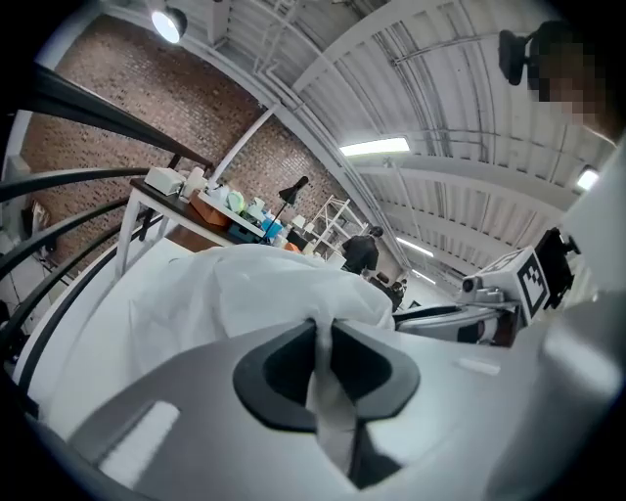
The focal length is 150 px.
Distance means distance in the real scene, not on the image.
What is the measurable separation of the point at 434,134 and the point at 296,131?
2358 mm

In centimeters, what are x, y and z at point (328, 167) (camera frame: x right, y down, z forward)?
(25.3, -176.5, 307.8)

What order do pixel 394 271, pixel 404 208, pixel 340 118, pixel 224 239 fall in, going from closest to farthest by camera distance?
pixel 224 239 → pixel 340 118 → pixel 404 208 → pixel 394 271

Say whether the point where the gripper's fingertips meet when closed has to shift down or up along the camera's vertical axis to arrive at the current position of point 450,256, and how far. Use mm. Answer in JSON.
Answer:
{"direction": "down", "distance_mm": 244}

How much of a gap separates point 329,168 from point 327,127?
2.894ft

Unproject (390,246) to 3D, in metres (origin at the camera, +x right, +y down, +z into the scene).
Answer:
(2.645, -0.021, 4.986)

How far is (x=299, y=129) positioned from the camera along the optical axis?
2.46m

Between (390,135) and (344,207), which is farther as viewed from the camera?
(344,207)

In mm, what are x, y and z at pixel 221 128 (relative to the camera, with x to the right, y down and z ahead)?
(-1624, -2017, 1868)

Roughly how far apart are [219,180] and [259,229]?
7.533 ft

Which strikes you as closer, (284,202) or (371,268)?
(371,268)

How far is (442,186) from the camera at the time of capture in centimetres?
200.8

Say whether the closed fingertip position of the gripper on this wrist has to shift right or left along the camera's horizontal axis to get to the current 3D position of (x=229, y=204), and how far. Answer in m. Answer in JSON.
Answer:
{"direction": "left", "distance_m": 0.447}

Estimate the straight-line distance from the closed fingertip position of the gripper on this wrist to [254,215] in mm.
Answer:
830

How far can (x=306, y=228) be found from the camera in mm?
2784

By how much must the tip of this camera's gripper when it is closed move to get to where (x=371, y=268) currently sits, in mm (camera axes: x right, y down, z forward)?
(689, 228, 1716)

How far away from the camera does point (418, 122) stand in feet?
4.47

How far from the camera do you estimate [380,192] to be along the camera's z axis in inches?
143.05

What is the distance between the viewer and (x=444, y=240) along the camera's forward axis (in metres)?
3.25

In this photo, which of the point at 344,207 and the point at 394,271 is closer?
the point at 344,207

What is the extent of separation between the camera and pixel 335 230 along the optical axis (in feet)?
11.47

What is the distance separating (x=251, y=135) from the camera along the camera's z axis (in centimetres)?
215.7

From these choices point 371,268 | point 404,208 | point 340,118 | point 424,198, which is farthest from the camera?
point 404,208

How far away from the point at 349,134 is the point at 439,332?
325.8 cm

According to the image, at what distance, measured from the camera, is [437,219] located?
9.064 feet

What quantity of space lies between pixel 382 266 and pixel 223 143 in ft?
19.59

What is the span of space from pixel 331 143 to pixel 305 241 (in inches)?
92.99
